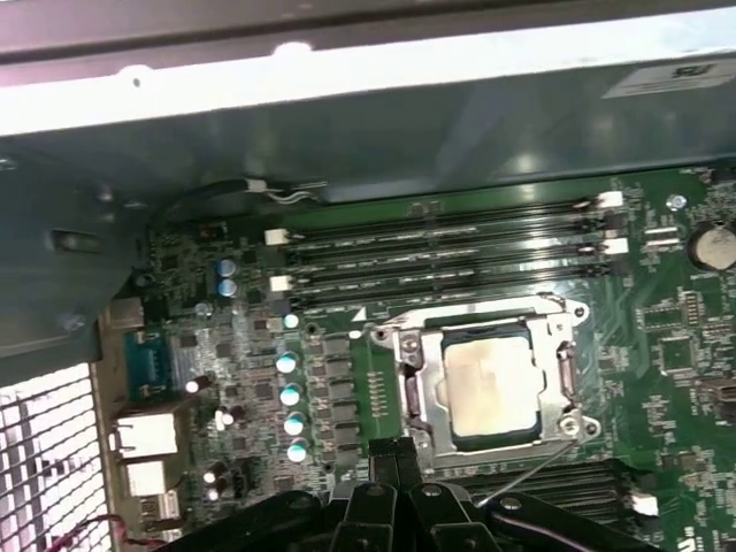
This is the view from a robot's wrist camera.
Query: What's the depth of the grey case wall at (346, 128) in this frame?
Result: 12.2cm
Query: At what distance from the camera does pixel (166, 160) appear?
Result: 12.9cm
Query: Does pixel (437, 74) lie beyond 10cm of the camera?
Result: No
